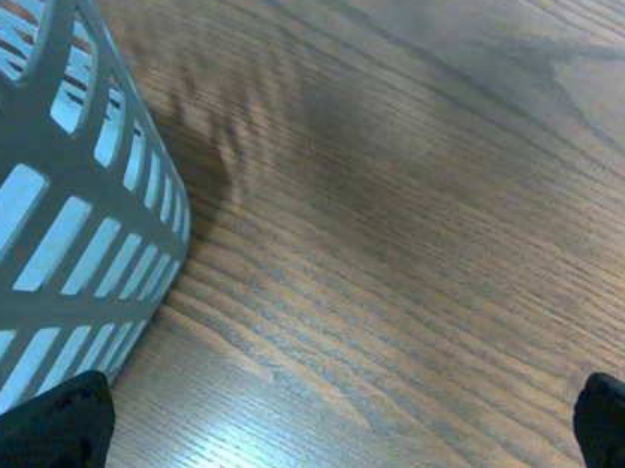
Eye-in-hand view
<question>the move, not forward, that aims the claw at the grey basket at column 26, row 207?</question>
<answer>Go 6.4 cm left and 3.3 cm up.</answer>
